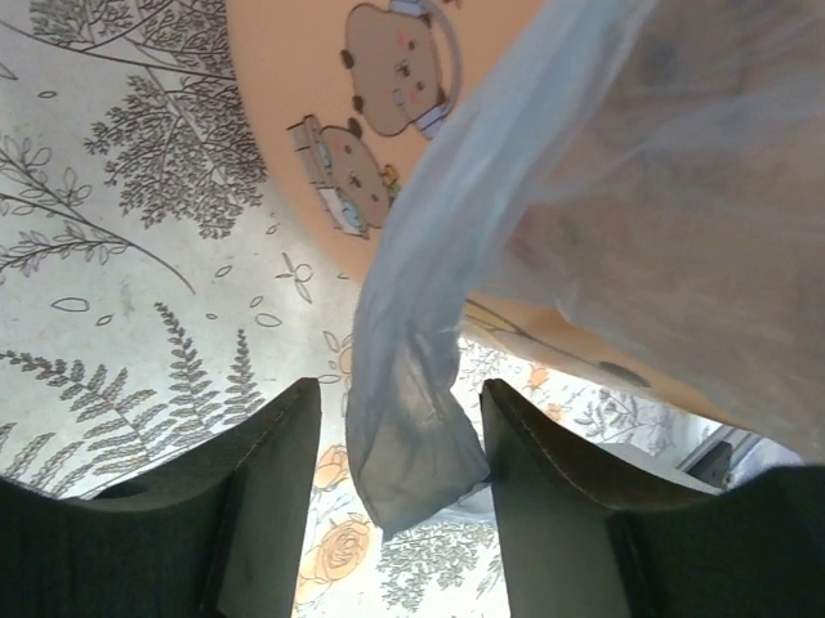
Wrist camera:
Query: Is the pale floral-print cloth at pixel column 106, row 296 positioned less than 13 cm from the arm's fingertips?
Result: yes
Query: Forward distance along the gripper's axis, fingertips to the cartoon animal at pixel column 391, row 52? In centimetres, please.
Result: approximately 1.9 cm
